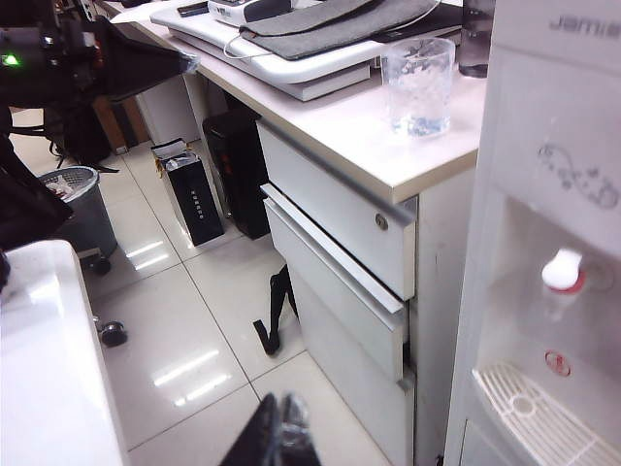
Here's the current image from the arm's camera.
Depth order question: does point 219,297 come after point 309,331 going away from the camera? Answer yes or no.
Yes.
Point 219,297 is how far from point 97,118 (cm)? No need to be exact.
143
farther from camera: point 539,166 than point 306,345? Answer yes or no.
No.
So how far is point 309,331 from point 306,345 (cm)? No need to be exact.
11
Find the depth of point 97,118. [cm] No need to be exact.
230
Find the depth of point 179,310. [cm] No need to be exact.
142
Point 179,310 from point 310,387, distance (cm)? No need to be exact.
53
what is distance of point 310,387 to the camera
[cm] No need to be exact.
113
